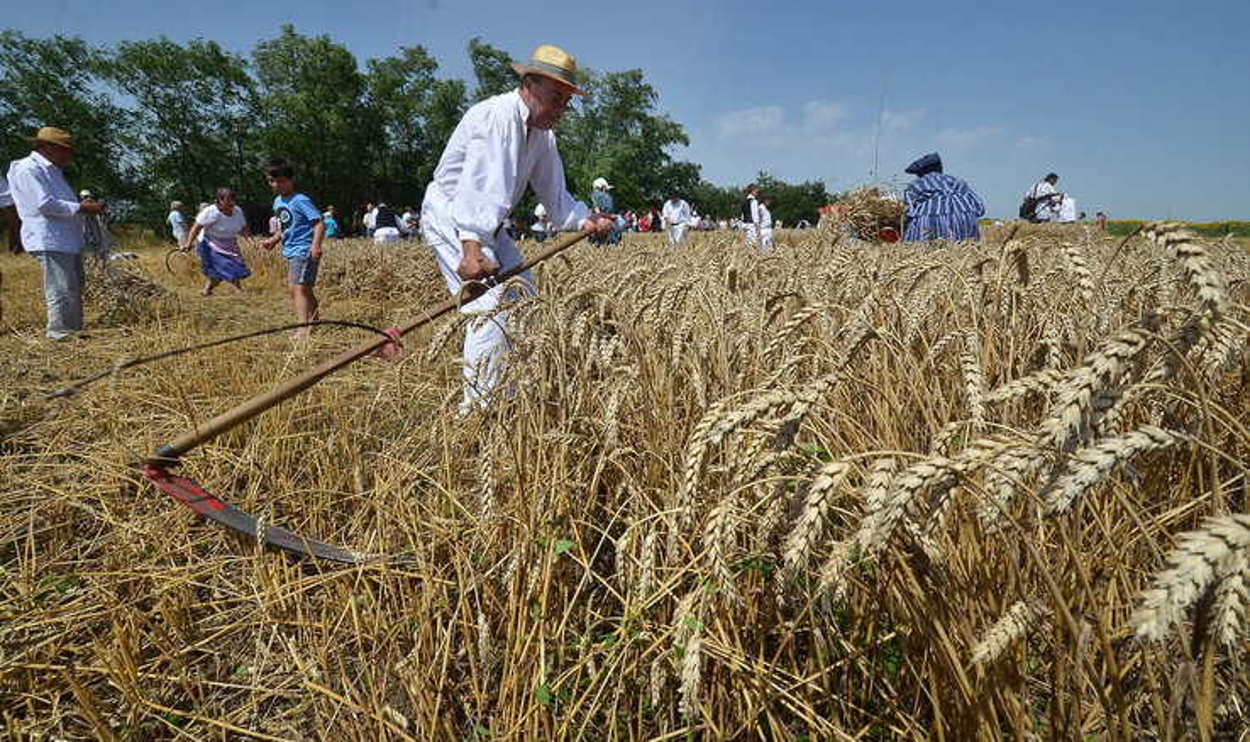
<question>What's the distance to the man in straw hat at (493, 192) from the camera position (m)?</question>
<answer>The man in straw hat at (493, 192) appears at a camera distance of 2.91 m.</answer>
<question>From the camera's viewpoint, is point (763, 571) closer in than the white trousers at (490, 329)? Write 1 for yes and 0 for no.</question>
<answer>1</answer>
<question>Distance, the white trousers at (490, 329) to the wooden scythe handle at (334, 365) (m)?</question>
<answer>Going straight from the white trousers at (490, 329) to the wooden scythe handle at (334, 365) covers 0.99 m.</answer>
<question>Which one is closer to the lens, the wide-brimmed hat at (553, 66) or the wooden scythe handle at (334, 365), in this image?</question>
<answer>Of the wide-brimmed hat at (553, 66) and the wooden scythe handle at (334, 365), the camera is closer to the wooden scythe handle.</answer>
